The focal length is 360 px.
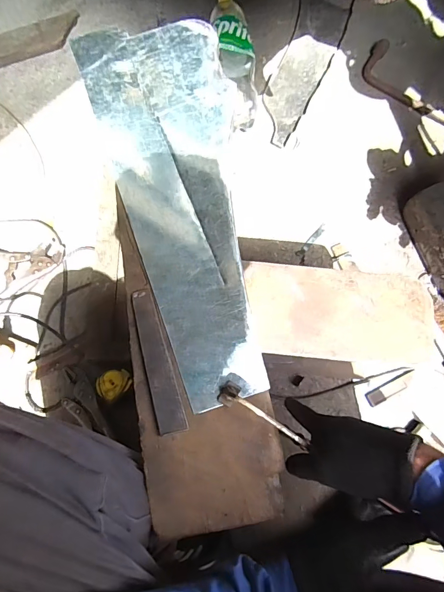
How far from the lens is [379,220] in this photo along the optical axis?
81.7cm

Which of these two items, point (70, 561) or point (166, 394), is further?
point (166, 394)

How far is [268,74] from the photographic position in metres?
0.903

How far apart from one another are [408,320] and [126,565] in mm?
437

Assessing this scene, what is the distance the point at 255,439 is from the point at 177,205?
1.017 ft

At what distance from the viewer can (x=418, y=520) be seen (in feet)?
1.060

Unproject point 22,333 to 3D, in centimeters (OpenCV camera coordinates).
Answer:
(-40.8, 7.7, 72.8)

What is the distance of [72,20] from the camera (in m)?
0.938

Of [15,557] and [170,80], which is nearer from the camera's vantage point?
[15,557]

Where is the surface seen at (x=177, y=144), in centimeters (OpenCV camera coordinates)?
(-6.1, -20.3, 51.3)

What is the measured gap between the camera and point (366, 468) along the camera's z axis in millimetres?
347

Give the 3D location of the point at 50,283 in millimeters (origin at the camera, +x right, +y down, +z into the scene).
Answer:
(-360, -24, 758)

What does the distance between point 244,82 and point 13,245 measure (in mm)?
602

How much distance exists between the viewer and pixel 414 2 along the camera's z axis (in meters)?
0.954

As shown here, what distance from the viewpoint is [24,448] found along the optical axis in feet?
0.922

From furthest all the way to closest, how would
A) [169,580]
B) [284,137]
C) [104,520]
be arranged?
[284,137], [169,580], [104,520]

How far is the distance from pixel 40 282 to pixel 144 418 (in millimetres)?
475

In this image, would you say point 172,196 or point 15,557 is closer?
point 15,557

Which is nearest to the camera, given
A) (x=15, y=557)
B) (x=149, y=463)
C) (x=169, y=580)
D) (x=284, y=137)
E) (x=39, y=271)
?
(x=15, y=557)

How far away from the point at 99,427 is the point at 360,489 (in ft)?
1.597

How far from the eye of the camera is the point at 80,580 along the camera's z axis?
26.6cm

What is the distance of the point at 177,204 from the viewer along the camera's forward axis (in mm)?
489

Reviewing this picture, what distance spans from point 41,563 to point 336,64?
3.504 ft
